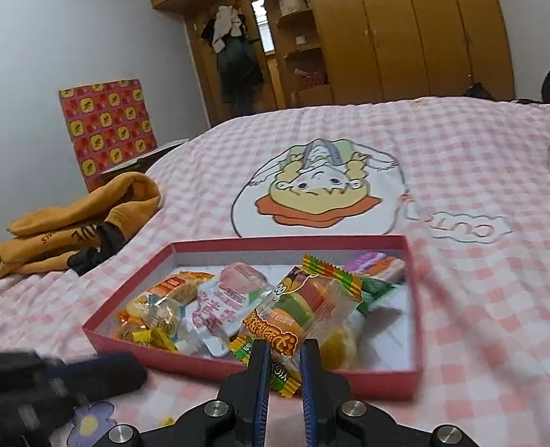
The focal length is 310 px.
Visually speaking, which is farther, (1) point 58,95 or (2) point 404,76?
(2) point 404,76

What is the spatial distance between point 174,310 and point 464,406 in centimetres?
22.3

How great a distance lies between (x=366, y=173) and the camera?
51.1 cm

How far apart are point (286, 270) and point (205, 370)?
15.5 cm

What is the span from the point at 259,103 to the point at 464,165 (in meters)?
2.879

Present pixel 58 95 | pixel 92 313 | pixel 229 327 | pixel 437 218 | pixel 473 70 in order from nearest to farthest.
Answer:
pixel 229 327
pixel 92 313
pixel 437 218
pixel 58 95
pixel 473 70

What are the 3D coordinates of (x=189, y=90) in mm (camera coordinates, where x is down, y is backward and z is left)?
(-1479, -3108, 932)

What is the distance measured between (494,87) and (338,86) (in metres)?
1.372

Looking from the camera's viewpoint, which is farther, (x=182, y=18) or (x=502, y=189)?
(x=182, y=18)

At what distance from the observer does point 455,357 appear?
0.169 m

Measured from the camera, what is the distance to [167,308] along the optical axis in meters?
0.243

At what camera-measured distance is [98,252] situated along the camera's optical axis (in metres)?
0.475

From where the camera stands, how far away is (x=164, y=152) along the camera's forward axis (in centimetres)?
212.1

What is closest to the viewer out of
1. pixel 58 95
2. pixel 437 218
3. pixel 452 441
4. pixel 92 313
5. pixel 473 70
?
pixel 452 441

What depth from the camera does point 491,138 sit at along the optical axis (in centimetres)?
47.7

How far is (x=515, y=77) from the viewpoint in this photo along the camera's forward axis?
1828 millimetres

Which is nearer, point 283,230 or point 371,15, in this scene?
point 283,230

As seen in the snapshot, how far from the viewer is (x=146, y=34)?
2.422m

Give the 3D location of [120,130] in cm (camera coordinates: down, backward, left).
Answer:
(-76.4, -216.6, 120.9)

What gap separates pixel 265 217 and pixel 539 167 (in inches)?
19.85

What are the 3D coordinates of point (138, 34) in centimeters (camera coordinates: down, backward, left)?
(-181.9, -231.5, 126.7)

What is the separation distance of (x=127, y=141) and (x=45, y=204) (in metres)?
0.919

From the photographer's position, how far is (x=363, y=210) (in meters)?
0.417
